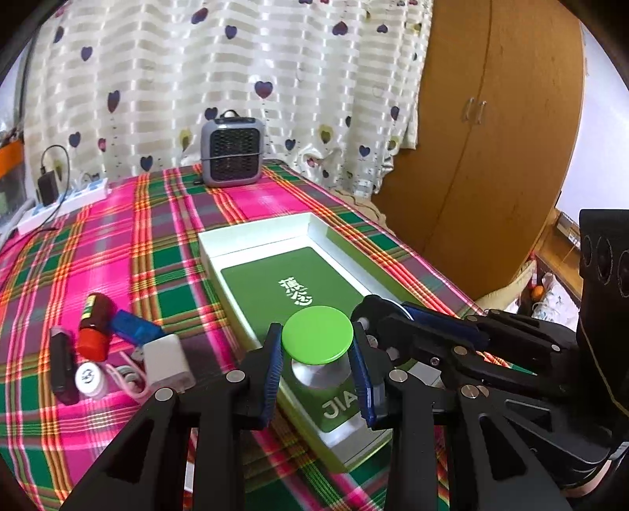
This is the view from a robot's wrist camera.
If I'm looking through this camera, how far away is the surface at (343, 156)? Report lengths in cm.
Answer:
83.9
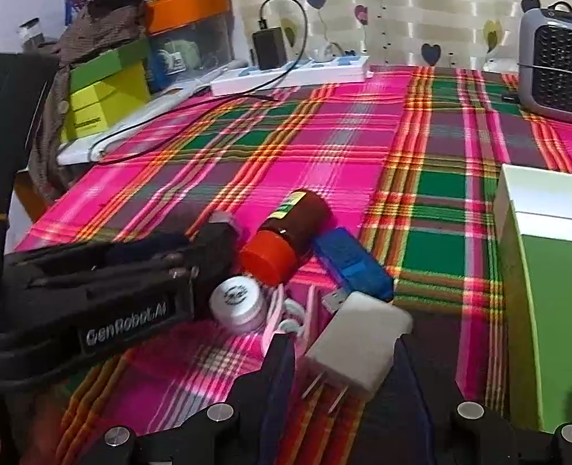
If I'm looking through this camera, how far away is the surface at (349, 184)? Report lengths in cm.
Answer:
26.4
